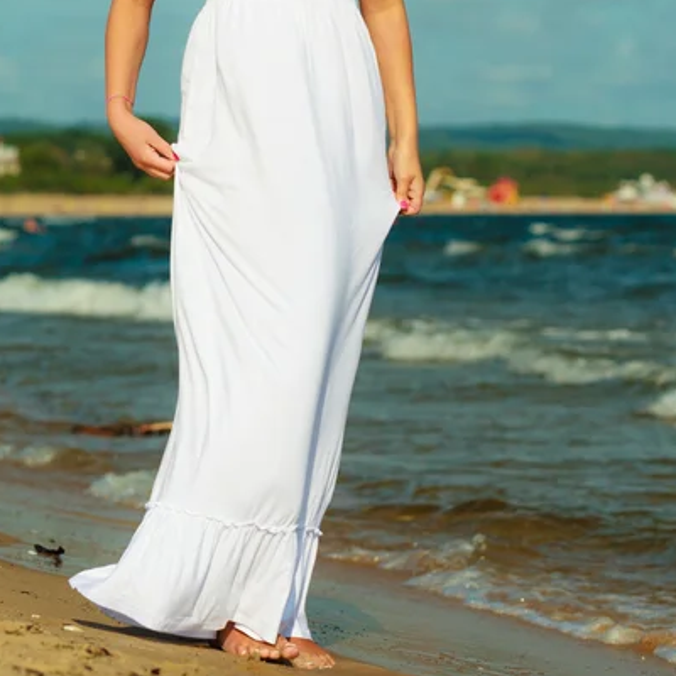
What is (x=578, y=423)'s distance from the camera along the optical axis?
10457 millimetres

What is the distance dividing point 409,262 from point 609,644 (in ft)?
114

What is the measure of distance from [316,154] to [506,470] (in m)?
4.71

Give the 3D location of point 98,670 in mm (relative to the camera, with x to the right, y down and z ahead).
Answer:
(-496, 688, 3475)

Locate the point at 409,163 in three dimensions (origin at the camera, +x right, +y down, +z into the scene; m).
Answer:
(0.18, -0.44, 4.24)

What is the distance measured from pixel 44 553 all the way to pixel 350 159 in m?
2.71

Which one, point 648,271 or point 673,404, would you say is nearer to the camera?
point 673,404

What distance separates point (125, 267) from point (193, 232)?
120 feet

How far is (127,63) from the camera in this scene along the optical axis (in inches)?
165

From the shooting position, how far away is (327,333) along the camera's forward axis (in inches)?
156

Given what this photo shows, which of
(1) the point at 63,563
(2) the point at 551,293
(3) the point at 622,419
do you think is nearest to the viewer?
(1) the point at 63,563

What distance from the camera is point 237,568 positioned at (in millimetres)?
4035

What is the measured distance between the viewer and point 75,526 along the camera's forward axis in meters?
7.10

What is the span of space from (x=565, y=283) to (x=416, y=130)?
26.8 m

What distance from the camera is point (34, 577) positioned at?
5508 mm

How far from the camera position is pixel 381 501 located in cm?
771

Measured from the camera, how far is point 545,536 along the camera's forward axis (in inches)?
275

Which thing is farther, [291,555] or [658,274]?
[658,274]

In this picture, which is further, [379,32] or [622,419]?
[622,419]

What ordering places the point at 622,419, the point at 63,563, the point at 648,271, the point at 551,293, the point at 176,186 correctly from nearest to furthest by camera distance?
the point at 176,186 < the point at 63,563 < the point at 622,419 < the point at 551,293 < the point at 648,271

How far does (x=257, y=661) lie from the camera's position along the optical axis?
13.3 feet

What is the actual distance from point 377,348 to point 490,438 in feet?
22.4

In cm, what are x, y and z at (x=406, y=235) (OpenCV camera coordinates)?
(246, -368, 6090)
